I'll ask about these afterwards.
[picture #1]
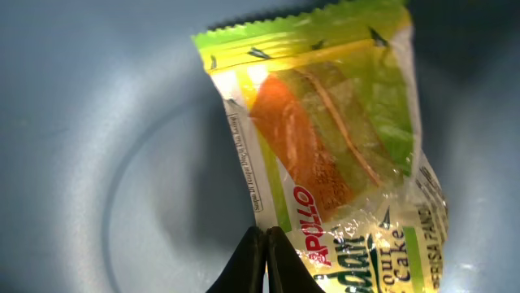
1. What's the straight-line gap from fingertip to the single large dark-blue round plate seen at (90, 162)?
6.6cm
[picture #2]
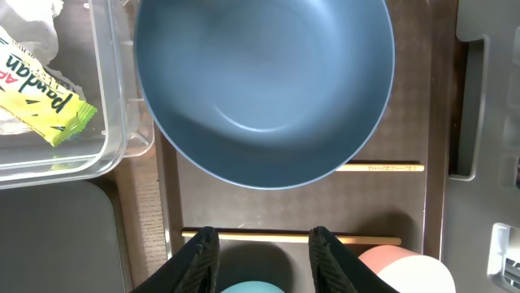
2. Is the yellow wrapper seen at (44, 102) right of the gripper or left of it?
left
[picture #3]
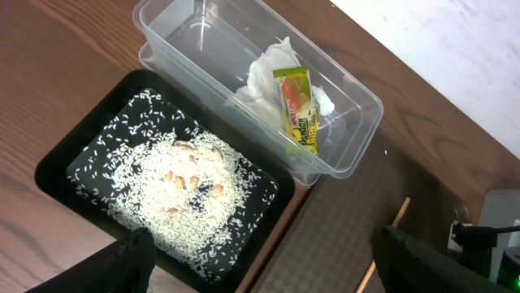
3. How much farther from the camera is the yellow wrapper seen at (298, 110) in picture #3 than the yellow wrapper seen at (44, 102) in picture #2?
21.8cm
